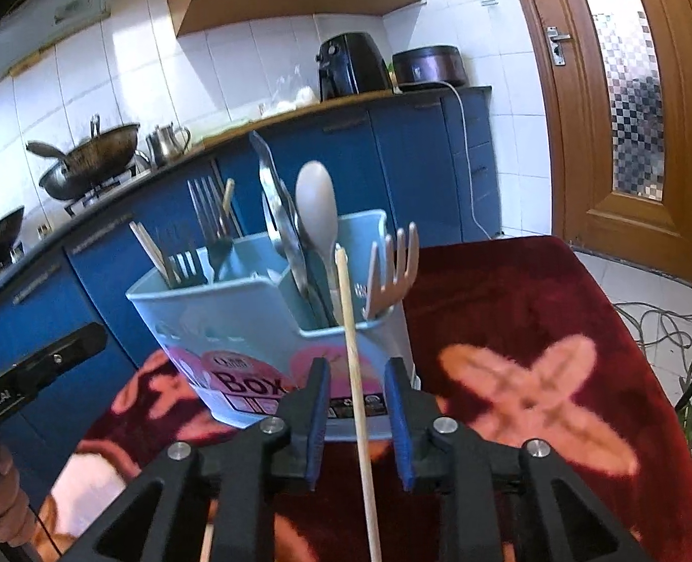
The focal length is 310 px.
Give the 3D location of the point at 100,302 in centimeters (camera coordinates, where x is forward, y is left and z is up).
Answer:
(50.5, 51.9, -4.1)

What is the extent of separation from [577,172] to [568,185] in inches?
3.33

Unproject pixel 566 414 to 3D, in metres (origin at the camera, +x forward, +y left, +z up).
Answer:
(0.158, -0.150, -0.091)

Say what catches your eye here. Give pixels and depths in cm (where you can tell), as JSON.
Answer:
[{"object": "pale spoon", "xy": [318, 211], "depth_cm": 17.5}, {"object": "wooden chopstick", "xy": [357, 393]}, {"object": "pink fork", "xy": [395, 271], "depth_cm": 11.9}]

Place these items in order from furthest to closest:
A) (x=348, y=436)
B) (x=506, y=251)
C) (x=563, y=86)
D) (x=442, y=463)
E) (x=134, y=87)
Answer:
1. (x=563, y=86)
2. (x=134, y=87)
3. (x=506, y=251)
4. (x=348, y=436)
5. (x=442, y=463)

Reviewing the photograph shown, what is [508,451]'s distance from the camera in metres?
0.067

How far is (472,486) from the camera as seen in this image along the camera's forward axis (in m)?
0.054

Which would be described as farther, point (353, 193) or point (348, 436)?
point (353, 193)

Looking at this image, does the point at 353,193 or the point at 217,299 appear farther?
the point at 353,193

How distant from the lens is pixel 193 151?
21.77 inches

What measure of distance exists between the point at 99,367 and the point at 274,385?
0.627 m

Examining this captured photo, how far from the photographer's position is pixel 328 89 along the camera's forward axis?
99.2 centimetres

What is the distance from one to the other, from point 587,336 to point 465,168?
1.120 metres

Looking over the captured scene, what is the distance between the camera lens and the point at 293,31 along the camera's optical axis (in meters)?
1.032

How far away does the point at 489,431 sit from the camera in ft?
0.567

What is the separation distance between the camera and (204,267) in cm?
23.1

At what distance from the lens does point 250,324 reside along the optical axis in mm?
159

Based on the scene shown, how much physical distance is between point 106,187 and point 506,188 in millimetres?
1632
